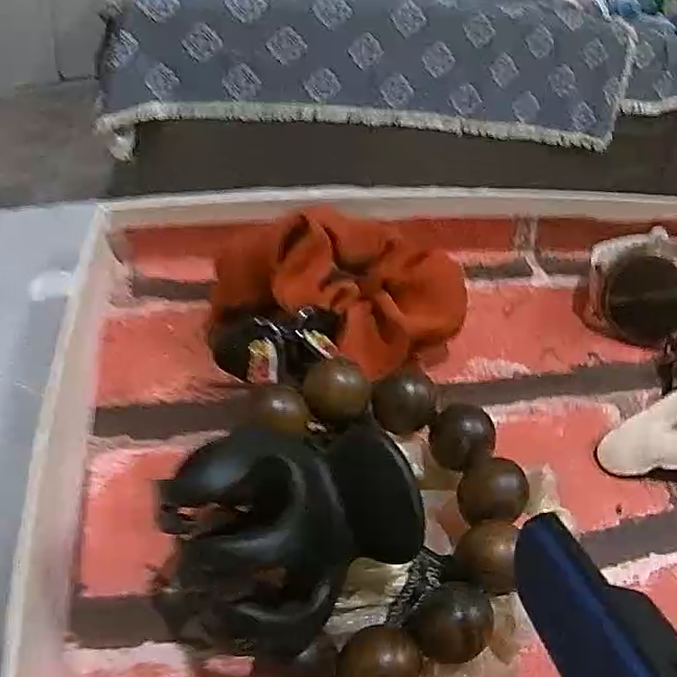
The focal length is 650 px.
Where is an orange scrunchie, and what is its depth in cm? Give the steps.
Position in the image: (394, 293)
Edges: (231, 245), (457, 331)
Apparent size = √((457 - 231)² + (331 - 245)²) = 242 px
Physical size ≈ 8.9 cm
Distance = focal length · physical size / apparent size = 650 · 8.9 / 242 = 23.9 cm
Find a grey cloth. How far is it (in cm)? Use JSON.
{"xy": [266, 32], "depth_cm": 126.9}
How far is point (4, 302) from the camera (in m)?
0.279
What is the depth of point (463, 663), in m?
0.140
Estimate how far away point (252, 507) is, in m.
0.128
